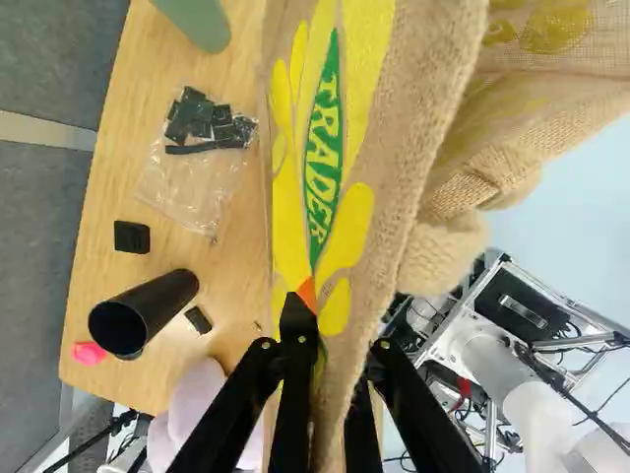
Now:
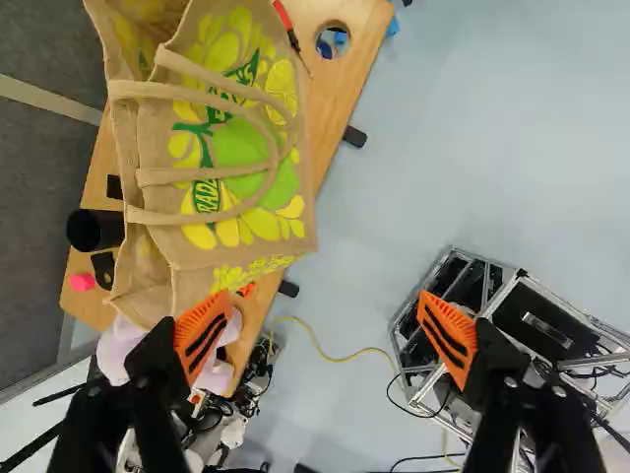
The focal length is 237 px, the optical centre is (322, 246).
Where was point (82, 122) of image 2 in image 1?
[67, 149]
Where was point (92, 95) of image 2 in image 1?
[80, 111]
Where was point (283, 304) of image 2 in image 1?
hidden
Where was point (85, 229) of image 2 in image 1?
[112, 318]
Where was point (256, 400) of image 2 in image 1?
hidden
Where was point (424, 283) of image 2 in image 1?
hidden
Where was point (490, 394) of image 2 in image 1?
on the gripper
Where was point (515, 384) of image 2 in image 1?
on the gripper
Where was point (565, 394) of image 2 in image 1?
on the gripper
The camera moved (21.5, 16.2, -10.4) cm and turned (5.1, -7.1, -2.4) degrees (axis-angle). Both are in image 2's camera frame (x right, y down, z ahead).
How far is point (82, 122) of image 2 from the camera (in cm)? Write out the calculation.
In image 1: (67, 149)
Lens distortion: too large to triangulate
Depth by eye ≈ 57.4 cm
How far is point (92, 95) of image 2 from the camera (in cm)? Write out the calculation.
In image 1: (80, 111)
Lens distortion: too large to triangulate
Depth by eye ≈ 57.0 cm
